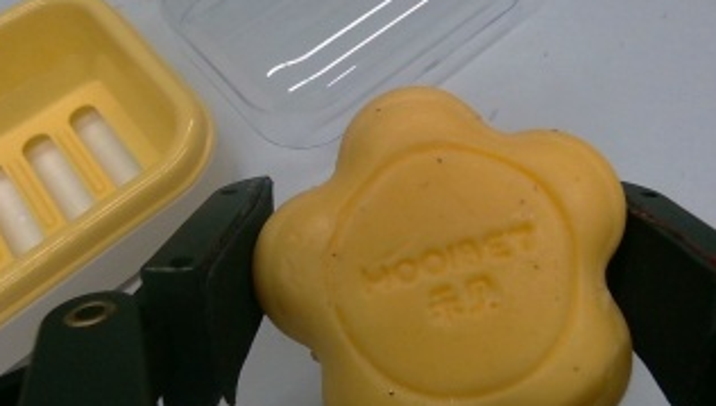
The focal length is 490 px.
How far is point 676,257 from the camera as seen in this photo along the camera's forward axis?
0.233ft

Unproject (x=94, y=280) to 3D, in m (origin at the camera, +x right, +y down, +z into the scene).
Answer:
(-0.071, 0.021, 0.138)

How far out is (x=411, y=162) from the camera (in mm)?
70

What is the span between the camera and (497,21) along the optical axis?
0.629ft

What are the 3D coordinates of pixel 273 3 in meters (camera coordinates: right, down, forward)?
(-0.035, -0.084, 0.205)

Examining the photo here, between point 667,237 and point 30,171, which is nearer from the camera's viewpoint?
point 667,237

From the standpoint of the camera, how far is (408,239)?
0.071 m

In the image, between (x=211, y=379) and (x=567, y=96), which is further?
(x=567, y=96)

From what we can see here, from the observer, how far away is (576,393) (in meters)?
0.068

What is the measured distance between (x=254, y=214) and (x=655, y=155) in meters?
0.143

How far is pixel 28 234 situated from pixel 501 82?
0.553 feet

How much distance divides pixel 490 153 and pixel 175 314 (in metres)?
0.050

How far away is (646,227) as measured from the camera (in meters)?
0.077

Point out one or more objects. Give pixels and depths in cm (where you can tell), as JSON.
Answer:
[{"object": "dish", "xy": [14, 171], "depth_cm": 16.8}, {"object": "clear lid", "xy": [356, 1]}, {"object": "flower-shaped yellow soap bar", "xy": [447, 273], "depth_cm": 7.0}]

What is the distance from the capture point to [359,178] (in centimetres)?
7.4

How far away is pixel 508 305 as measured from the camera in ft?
0.228

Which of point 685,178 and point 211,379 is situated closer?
point 211,379

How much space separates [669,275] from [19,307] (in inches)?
5.59
